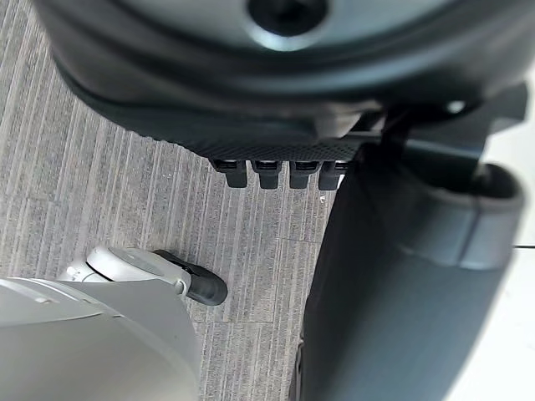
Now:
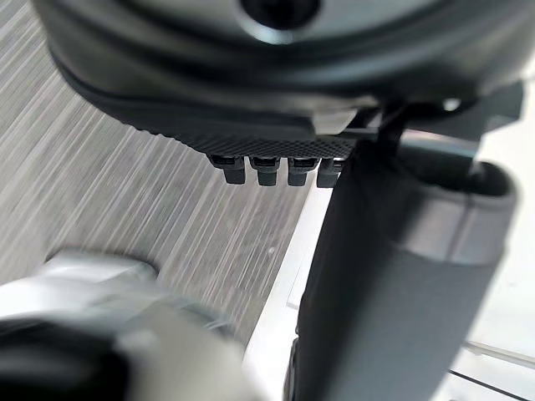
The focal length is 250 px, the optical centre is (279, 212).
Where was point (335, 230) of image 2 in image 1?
on the gripper
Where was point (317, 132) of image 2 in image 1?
on the gripper
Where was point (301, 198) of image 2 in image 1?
hidden
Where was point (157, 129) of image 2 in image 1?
on the gripper
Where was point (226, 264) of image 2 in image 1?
[285, 224]
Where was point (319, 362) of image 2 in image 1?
on the gripper
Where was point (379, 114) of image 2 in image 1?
on the gripper
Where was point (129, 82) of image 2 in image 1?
on the gripper
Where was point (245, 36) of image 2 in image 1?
moved
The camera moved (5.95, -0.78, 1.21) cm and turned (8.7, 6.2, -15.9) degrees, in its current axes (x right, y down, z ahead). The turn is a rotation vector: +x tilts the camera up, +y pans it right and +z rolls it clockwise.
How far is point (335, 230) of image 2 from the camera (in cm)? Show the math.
Match in image 1: it moves with the camera, so can't triangulate
Depth by eye ≈ 6.1 cm
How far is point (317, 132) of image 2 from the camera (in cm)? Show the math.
Match in image 1: it moves with the camera, so can't triangulate
Depth by eye ≈ 6.0 cm
